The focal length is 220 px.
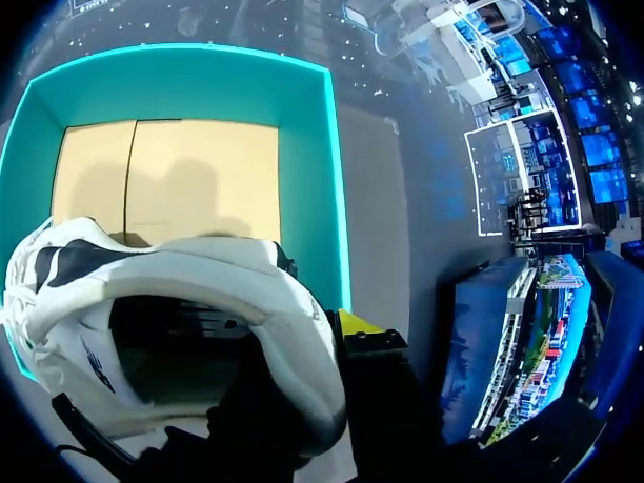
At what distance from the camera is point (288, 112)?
25.5 cm

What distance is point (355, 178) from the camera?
0.377 metres

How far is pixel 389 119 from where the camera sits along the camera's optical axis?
1.444ft

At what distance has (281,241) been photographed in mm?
296

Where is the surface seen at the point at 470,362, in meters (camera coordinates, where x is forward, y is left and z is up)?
(1.379, -1.255, -1.051)

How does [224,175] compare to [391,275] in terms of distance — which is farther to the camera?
[391,275]

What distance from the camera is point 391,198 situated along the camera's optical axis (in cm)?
42.4

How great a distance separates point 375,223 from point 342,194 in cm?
22.6

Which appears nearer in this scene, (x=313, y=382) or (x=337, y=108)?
(x=313, y=382)

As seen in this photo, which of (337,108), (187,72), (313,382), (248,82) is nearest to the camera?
(313,382)

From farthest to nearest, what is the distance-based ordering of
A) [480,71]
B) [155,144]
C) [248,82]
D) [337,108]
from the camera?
[480,71]
[337,108]
[155,144]
[248,82]

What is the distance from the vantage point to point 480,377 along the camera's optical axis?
126.1cm

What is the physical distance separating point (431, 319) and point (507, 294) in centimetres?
65.3

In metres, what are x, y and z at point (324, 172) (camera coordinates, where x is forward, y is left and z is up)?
(0.196, -0.002, 0.063)

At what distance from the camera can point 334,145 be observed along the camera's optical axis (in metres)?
0.184

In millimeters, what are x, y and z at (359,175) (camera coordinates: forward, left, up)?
(383, -67, 118)

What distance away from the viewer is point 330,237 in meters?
0.194

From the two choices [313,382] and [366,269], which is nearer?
[313,382]

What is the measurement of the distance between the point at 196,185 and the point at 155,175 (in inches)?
2.34

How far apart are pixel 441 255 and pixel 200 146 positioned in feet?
5.722

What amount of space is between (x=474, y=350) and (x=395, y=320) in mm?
1657

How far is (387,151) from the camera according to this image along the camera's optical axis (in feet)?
1.399

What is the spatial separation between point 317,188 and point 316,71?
125mm
